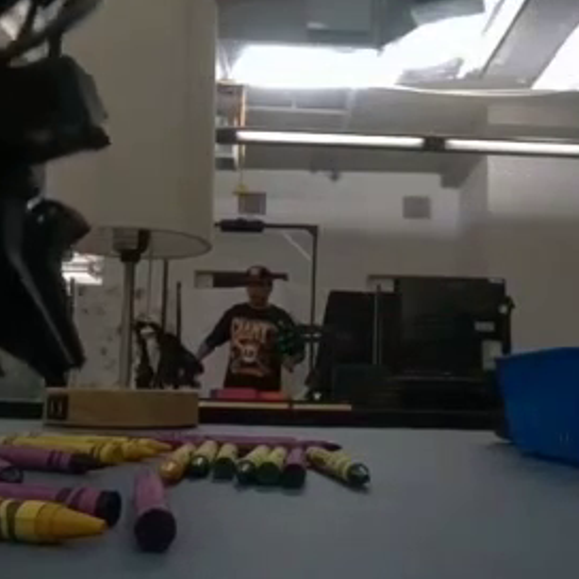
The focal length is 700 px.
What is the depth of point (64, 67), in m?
0.306
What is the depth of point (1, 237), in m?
0.293
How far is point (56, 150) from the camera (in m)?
0.341
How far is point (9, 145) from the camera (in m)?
0.320
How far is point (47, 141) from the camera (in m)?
0.328
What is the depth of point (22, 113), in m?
0.303
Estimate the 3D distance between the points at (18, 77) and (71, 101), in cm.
2.5
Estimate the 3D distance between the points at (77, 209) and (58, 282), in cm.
7.2
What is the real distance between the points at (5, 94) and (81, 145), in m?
0.048
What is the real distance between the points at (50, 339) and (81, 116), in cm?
10.0
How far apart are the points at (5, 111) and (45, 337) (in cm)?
10.0
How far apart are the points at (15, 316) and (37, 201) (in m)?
0.104
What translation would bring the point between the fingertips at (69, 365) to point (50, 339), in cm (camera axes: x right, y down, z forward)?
-0.3, -1.2, -1.7
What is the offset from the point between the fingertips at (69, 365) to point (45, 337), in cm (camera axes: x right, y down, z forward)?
-0.4, -1.3, -1.8
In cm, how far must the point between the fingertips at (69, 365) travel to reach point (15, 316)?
3.5
